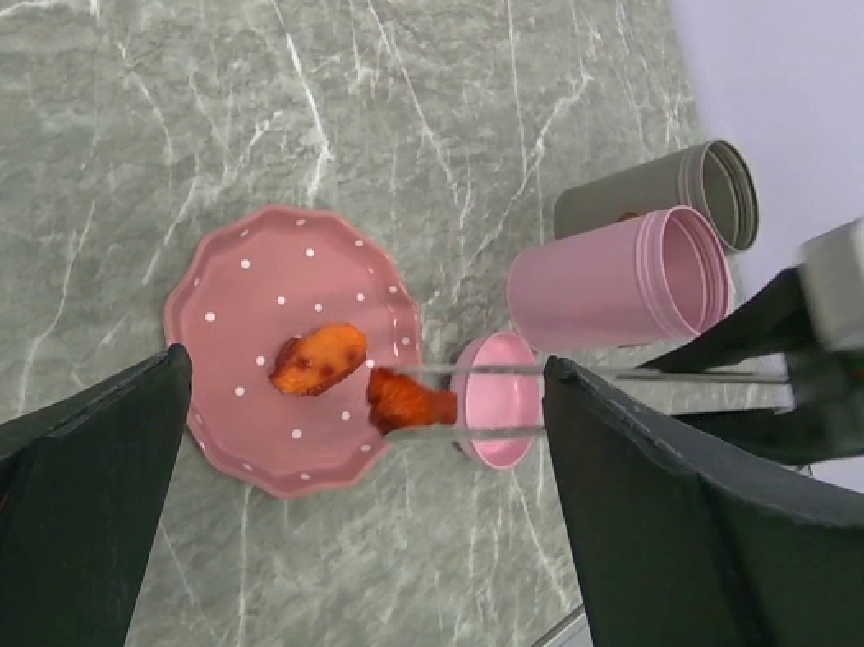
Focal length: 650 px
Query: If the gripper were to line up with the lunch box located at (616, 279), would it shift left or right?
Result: For the lunch box, it's right.
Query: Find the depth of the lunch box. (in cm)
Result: The camera is 50.4 cm from the lunch box.
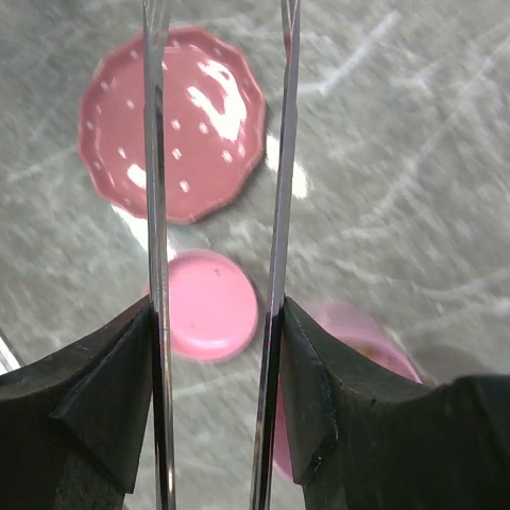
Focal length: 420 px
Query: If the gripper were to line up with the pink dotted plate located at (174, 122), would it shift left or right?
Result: For the pink dotted plate located at (174, 122), it's left.
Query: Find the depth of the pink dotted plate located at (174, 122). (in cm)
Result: The camera is 42.6 cm from the pink dotted plate located at (174, 122).
